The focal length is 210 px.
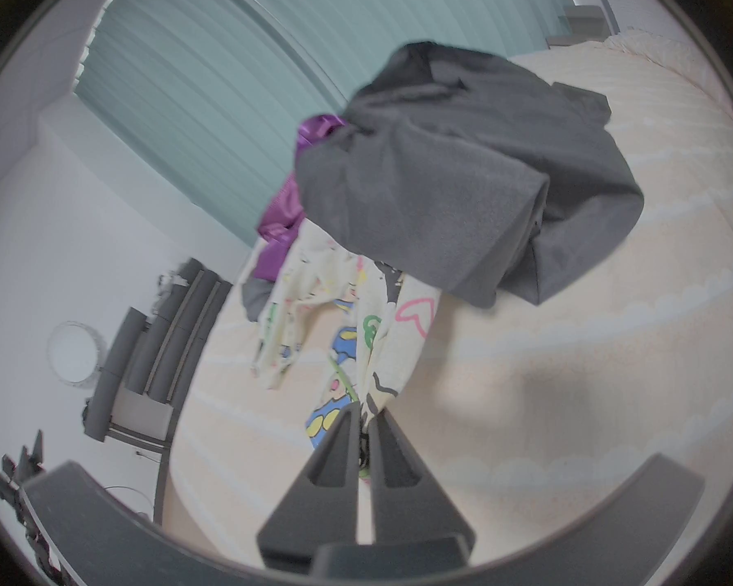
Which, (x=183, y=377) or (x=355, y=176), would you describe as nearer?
(x=355, y=176)

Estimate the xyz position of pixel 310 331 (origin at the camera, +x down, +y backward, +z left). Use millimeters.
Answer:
(40, -212, 58)

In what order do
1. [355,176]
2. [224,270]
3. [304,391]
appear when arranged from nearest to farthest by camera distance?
[355,176] → [304,391] → [224,270]

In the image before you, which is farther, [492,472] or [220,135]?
[220,135]

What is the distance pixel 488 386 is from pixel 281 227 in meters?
0.26

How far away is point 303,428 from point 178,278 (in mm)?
1924

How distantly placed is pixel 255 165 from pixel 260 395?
1.77m

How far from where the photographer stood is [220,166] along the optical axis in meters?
1.33

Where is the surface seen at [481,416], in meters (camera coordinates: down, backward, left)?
(0.066, -0.097, -0.063)

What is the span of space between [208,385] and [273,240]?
1.002 ft

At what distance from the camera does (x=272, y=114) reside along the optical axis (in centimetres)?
106.3

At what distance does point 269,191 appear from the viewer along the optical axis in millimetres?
1584

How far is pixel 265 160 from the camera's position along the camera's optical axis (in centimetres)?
134.9

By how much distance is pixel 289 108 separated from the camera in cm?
103.8

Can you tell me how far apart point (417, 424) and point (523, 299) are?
4.00 inches

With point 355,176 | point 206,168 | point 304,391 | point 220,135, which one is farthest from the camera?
point 206,168

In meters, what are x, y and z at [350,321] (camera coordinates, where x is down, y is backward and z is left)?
(0.024, -0.181, 0.014)

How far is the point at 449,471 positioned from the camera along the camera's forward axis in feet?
0.29

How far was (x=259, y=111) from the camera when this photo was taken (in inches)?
40.74

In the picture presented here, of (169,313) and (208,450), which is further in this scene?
(169,313)

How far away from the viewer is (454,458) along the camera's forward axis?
91mm

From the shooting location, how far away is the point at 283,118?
3.586ft

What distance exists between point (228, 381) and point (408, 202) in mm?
340
